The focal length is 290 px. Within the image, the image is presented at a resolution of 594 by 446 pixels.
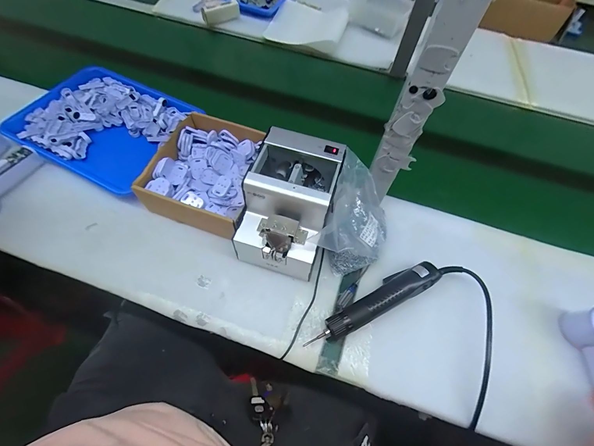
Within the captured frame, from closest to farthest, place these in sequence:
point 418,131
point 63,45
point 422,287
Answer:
point 418,131 → point 422,287 → point 63,45

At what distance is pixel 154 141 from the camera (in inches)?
23.73

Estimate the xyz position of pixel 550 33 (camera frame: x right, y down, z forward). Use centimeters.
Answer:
(157.6, -117.5, 181.3)

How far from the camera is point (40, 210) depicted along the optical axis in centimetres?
52.9

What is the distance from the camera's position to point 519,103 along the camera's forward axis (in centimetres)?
76.8

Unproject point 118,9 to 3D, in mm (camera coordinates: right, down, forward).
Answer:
(-575, -687, 937)

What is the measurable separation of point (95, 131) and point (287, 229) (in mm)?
496

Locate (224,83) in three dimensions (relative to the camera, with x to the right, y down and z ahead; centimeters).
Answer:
(-19.5, -37.8, 79.1)

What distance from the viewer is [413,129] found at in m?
0.392

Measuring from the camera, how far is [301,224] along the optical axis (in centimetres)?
44.4

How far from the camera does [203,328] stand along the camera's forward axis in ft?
1.413

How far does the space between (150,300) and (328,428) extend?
0.349 meters

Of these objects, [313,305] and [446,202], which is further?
[446,202]

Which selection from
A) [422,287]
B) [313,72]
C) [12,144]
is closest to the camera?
[422,287]

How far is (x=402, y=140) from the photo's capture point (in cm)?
41.0

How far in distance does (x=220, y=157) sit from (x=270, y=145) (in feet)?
0.498

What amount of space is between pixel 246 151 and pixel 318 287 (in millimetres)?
283

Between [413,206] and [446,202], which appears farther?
[446,202]

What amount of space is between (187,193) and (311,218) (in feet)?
0.722

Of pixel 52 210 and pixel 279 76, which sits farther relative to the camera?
pixel 279 76

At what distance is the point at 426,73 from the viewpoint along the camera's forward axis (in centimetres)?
33.2

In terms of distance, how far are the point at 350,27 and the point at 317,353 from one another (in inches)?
35.84

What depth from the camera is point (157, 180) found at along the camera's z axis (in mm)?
502
